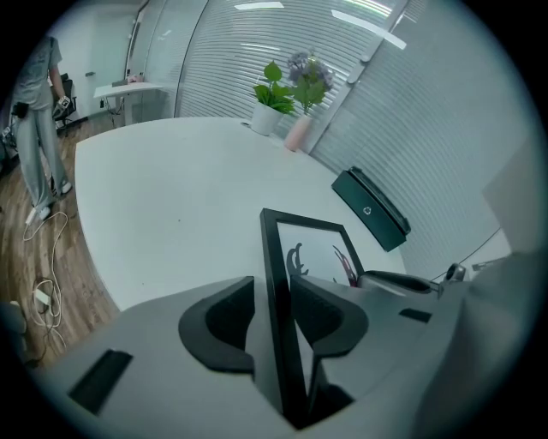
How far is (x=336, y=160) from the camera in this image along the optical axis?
470mm

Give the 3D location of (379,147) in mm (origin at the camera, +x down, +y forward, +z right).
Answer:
(-260, 364, 395)

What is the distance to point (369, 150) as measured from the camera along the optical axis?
0.39 metres

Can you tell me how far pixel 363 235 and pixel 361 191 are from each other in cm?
11.0

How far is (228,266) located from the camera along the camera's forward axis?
0.346ft

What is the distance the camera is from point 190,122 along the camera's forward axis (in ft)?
0.87

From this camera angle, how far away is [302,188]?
0.853 ft

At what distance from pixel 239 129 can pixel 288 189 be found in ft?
0.93

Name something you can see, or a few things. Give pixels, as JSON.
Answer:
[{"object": "person", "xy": [38, 112]}]

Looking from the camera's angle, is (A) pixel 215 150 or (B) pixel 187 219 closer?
(B) pixel 187 219

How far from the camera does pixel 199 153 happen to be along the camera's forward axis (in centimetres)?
19.0

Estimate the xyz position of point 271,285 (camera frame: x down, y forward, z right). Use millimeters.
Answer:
(60, 104, -1)

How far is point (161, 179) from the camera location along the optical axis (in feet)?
0.41

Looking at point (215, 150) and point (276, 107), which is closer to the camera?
point (215, 150)

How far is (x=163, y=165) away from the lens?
141mm

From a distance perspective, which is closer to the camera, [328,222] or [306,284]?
[306,284]

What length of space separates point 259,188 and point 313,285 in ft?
0.51

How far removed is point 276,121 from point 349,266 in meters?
0.46
